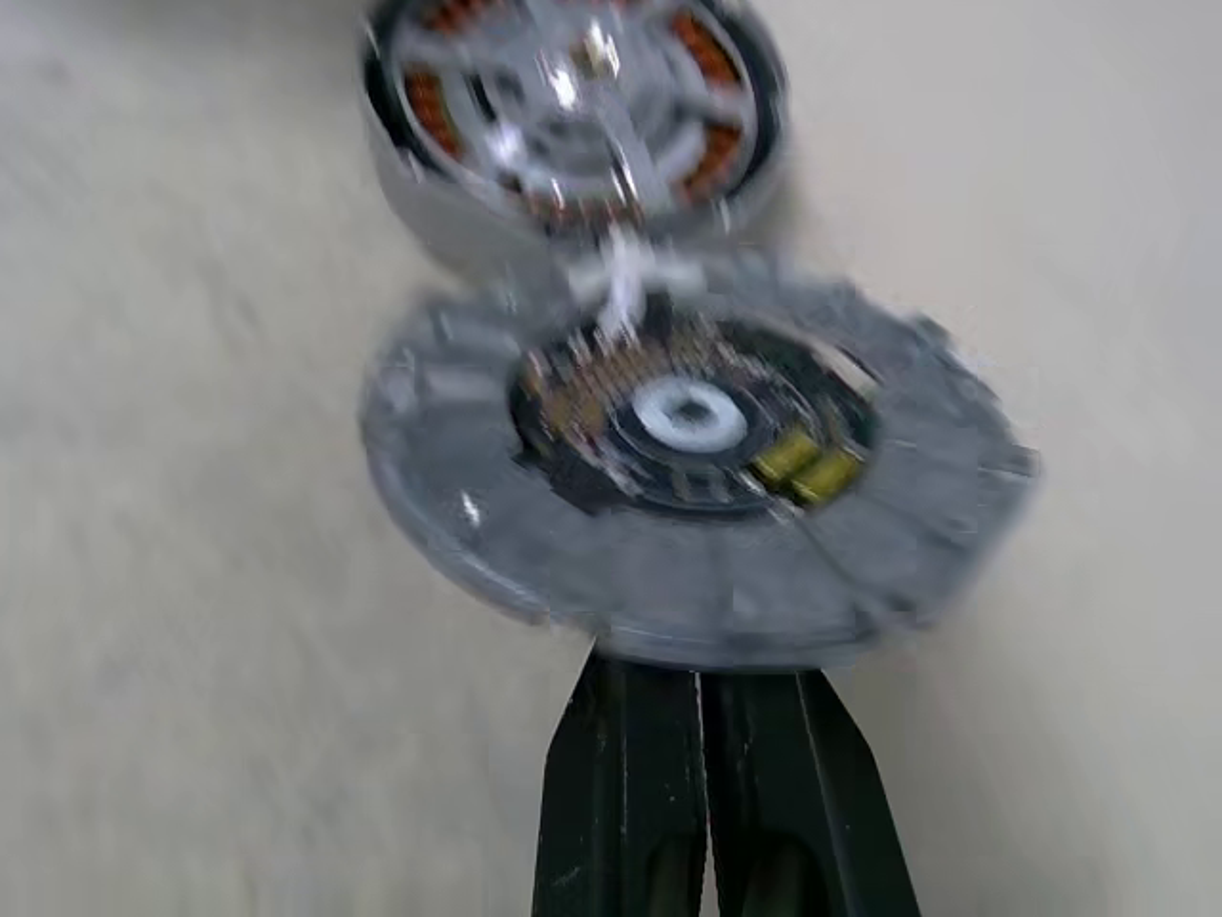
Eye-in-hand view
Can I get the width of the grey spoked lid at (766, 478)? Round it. about 8 centimetres
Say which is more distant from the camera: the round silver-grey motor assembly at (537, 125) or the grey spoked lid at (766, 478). the round silver-grey motor assembly
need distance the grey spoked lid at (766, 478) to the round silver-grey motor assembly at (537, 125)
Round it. about 10 centimetres
